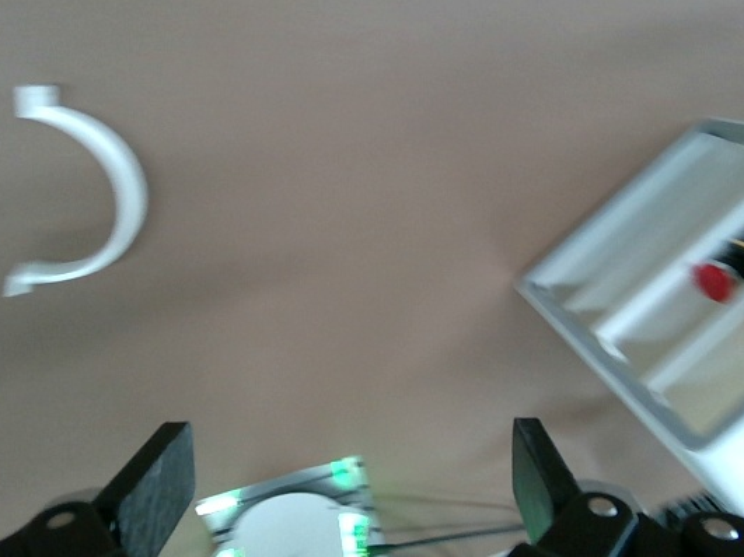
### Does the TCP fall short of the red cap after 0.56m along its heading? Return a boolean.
False

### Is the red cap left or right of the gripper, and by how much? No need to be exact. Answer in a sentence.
Seen from the wrist camera, the red cap is offset from the fingertips by 0.29m to the right.

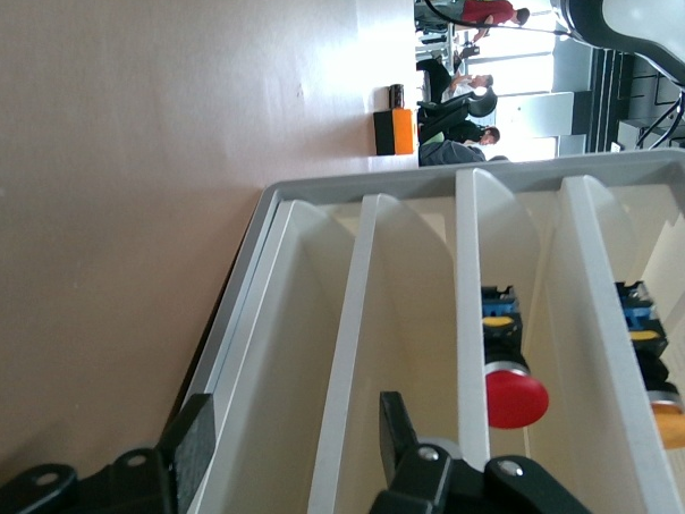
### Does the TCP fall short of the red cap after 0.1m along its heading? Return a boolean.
False

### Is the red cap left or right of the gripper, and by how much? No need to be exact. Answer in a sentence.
Seen from the wrist camera, the red cap is offset from the fingertips by 0.10m to the right.

